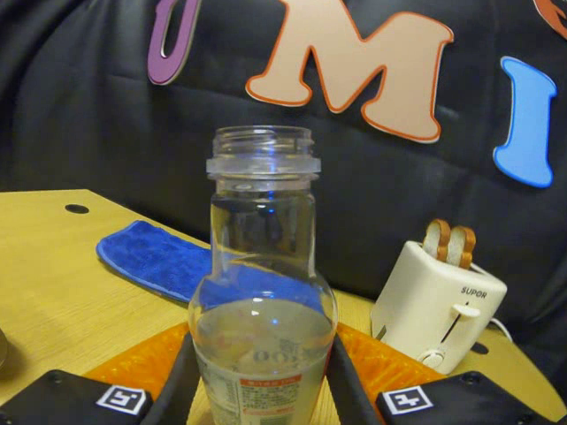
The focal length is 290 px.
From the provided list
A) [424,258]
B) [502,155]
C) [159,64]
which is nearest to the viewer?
[424,258]

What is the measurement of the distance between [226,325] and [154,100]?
0.638 meters

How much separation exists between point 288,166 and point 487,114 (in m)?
0.526

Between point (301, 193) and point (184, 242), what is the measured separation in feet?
1.454

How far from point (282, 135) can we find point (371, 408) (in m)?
0.105

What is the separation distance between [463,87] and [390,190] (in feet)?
0.892

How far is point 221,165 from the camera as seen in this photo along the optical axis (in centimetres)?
8.9

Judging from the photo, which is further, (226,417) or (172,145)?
(172,145)

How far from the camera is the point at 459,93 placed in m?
0.406

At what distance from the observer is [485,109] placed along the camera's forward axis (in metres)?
0.397

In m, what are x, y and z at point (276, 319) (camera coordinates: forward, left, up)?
(0.091, 0.002, -0.042)

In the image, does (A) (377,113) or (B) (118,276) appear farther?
(A) (377,113)

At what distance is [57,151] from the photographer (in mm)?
659

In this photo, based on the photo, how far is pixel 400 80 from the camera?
429 millimetres

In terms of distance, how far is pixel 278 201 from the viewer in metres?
0.089

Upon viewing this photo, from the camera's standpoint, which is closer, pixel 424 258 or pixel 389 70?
pixel 424 258

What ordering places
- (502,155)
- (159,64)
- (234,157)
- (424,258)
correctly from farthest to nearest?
1. (159,64)
2. (502,155)
3. (424,258)
4. (234,157)

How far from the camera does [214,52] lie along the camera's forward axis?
50.4cm

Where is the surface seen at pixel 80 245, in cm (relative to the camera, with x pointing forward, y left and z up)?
(38.7, 33.9, -6.6)

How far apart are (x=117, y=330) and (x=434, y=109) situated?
59.5 cm

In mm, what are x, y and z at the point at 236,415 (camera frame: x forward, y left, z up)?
(91, 18, -100)

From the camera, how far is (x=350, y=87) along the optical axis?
453 mm

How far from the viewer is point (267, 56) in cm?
48.0
